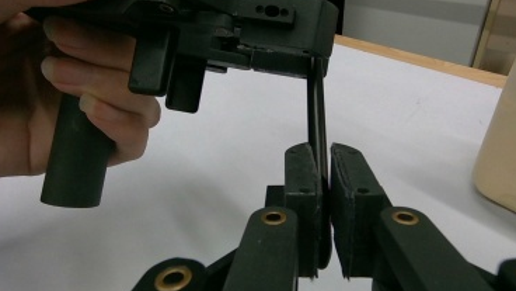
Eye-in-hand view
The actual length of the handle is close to 4.3 cm.
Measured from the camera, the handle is 14.7 cm away.
